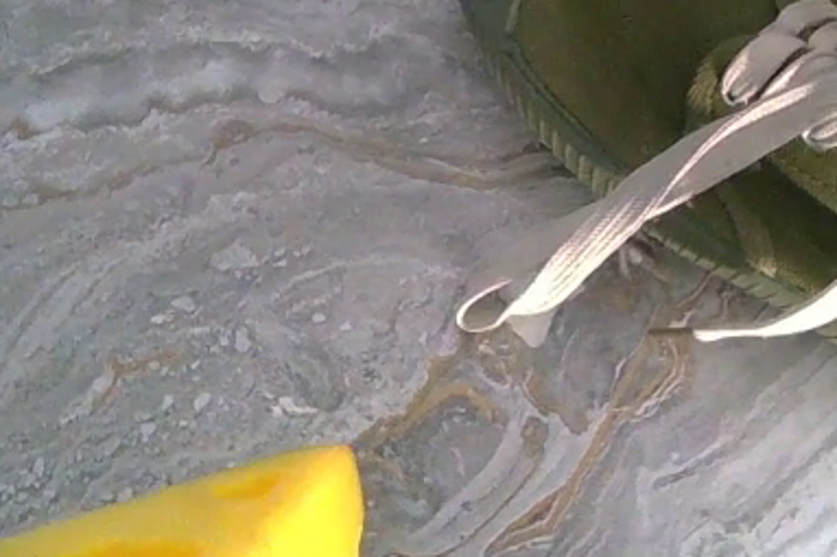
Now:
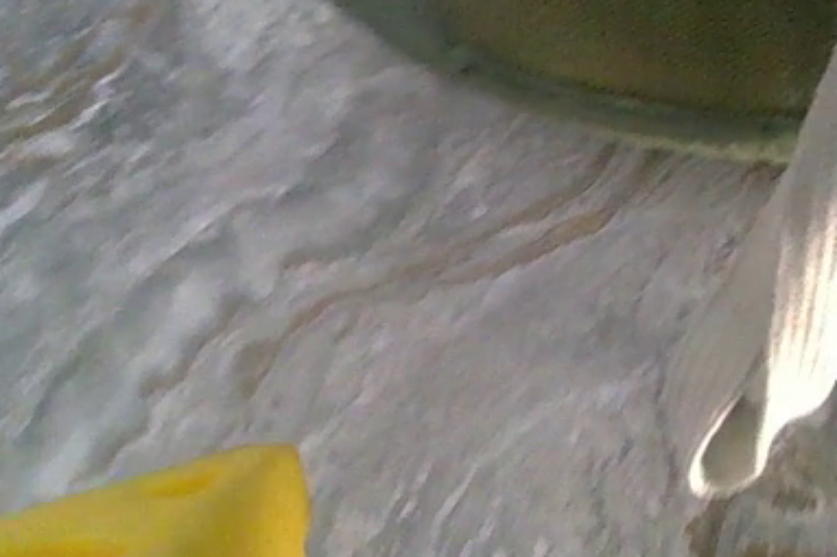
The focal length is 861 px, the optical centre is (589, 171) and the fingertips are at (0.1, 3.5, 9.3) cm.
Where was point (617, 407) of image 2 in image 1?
[435, 280]
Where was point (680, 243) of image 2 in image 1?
[518, 222]
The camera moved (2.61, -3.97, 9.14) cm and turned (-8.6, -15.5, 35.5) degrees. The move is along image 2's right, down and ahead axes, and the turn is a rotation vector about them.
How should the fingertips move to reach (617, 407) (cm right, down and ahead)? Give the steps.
Match in image 1: (435, 280)
Lens distortion: small
With the camera's turn undone = (435, 280) rotated by (8.6, 15.5, -35.5) degrees = (708, 155)
Shift in y = 155 − 407 = -252 px
Pixels from centre = 155 − 171 = -16 px
Depth = (focal length × move down − pixels from centre × move ahead) ÷ shift = (861 × (-3.97) − (-16) × 9.14) ÷ (-252) = (-3418.17 − (-146.24)) ÷ (-252) = -3271.93 ÷ (-252) = 13.0 cm
Right of the camera = (x − centre x) × depth ÷ focal length = (617 − 589) × 13.0 ÷ 861 = 0.4 cm
Down from the camera = (y − centre y) × depth ÷ focal length = (407 − 171) × 13.0 ÷ 861 = 3.6 cm
Offset = (right, down, depth) − fingertips = (0.4, 3.6, 13.0) − (0.1, 3.5, 9.3) = (0.3, 0.1, 3.7) cm
Is that point where the fingertips would close? no
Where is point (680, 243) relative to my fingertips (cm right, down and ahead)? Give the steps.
Match in image 1: (518, 222)
Lens distortion: small
With the camera's turn undone = (518, 222) rotated by (8.6, 15.5, -35.5) degrees = (743, 61)
Shift in y = 61 − 243 = -182 px
Pixels from centre = 61 − 171 = -110 px
Depth = (focal length × move down − pixels from centre × move ahead) ÷ shift = (861 × (-3.97) − (-110) × 9.14) ÷ (-182) = (-3418.17 − (-1005.4)) ÷ (-182) = -2412.77 ÷ (-182) = 13.3 cm
Right of the camera = (x − centre x) × depth ÷ focal length = (680 − 589) × 13.3 ÷ 861 = 1.4 cm
Down from the camera = (y − centre y) × depth ÷ focal length = (243 − 171) × 13.3 ÷ 861 = 1.1 cm
Offset = (right, down, depth) − fingertips = (1.4, 1.1, 13.3) − (0.1, 3.5, 9.3) = (1.3, -2.4, 4.0) cm
Is that point where the fingertips would close? no
